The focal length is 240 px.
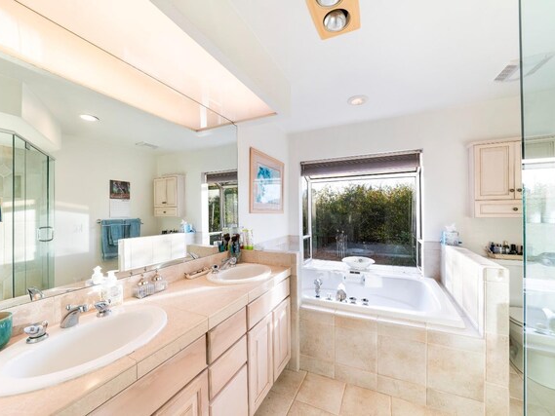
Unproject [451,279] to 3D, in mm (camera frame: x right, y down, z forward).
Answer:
(1656, 677, 2204)

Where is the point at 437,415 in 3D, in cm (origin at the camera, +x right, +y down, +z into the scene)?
(107, 139, 155)

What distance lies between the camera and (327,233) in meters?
3.30

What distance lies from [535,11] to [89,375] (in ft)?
7.19

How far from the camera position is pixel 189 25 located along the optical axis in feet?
3.51

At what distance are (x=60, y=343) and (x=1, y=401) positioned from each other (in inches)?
11.9

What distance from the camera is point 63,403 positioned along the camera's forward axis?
655mm

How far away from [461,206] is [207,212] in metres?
2.58

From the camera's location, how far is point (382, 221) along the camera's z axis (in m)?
2.97

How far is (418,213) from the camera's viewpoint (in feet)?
9.04

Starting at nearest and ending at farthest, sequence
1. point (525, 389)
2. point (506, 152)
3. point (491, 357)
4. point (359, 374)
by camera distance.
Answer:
point (525, 389), point (491, 357), point (359, 374), point (506, 152)

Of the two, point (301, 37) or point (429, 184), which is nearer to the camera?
point (301, 37)

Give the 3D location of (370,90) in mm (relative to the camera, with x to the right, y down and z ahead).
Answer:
(837, -1059, 2101)

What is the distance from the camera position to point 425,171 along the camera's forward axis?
2.58 metres

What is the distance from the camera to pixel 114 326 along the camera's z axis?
111 centimetres

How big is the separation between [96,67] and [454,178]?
3.12m

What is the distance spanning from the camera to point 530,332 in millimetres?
1092

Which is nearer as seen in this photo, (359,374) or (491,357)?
(491,357)

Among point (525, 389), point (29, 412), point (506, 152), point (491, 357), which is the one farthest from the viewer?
point (506, 152)

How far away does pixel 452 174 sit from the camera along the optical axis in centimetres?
248

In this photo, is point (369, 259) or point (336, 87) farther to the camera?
point (369, 259)

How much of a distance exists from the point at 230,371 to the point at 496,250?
2.64 m

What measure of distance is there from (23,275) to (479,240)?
3.45m
